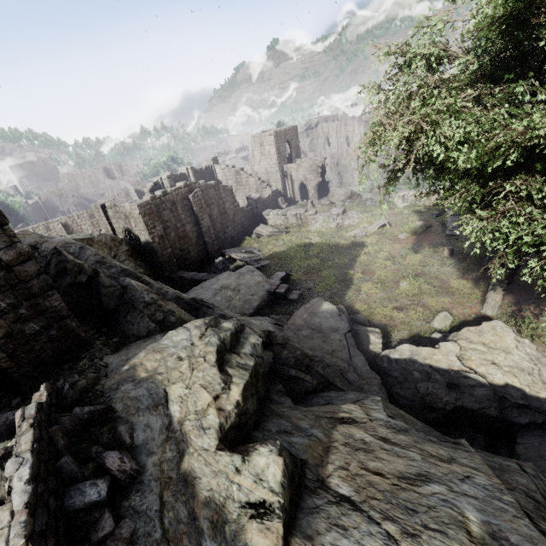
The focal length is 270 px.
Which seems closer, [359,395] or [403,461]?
[403,461]

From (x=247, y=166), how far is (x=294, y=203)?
31.2 feet

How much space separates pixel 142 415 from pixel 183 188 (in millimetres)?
21582

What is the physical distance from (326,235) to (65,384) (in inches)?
902

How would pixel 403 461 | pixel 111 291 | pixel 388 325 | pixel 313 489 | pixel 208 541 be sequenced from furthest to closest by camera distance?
pixel 388 325 → pixel 111 291 → pixel 403 461 → pixel 313 489 → pixel 208 541

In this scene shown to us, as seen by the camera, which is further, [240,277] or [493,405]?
[240,277]

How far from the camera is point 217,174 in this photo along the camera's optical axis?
3872 centimetres

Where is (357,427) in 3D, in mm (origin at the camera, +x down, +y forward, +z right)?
(2548, 4492, 1383)

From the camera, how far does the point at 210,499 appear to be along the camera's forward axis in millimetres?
3158

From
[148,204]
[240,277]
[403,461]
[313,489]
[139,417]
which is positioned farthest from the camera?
[148,204]

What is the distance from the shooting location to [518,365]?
26.0 ft

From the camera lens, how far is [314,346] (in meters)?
10.6

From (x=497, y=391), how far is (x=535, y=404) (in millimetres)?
807

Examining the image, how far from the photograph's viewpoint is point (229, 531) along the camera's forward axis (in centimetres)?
290

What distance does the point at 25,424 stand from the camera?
3.30 metres

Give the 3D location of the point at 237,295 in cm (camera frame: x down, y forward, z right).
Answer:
(140, 1695, -220)

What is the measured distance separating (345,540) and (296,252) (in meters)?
21.1

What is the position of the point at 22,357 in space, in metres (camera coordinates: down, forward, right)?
(1.53, 4.93, -4.52)

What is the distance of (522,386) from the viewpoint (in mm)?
7609

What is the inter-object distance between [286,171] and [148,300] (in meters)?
35.0

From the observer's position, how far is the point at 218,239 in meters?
27.3

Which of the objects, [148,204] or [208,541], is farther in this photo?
[148,204]

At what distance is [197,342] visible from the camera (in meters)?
5.60
